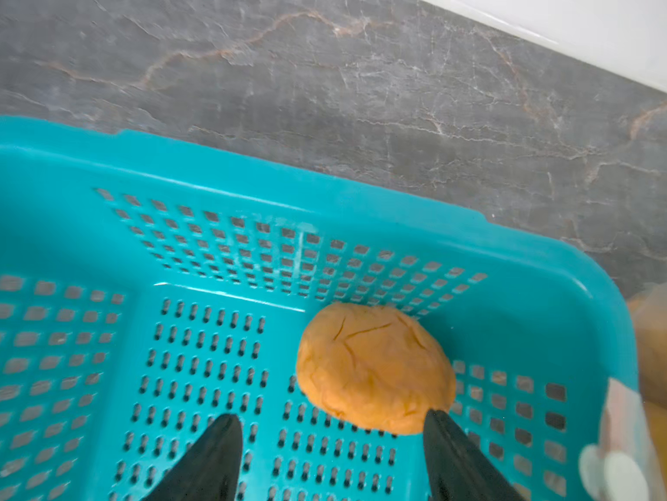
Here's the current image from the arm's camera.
Question: By how much should the gripper move forward to bring its tips level with the wrinkled orange potato at (376, 373)?
1. 5 cm
2. 3 cm
Answer: 1.

Question: Determine how far the end effector tips are from the teal basket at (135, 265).
1. 31 cm
2. 21 cm
3. 15 cm
4. 10 cm
Answer: 3.

Question: In this wrist-cam shot, is the wrinkled orange potato at (376, 373) on the left or the right side of the fingers?
1. left
2. right
Answer: 2.

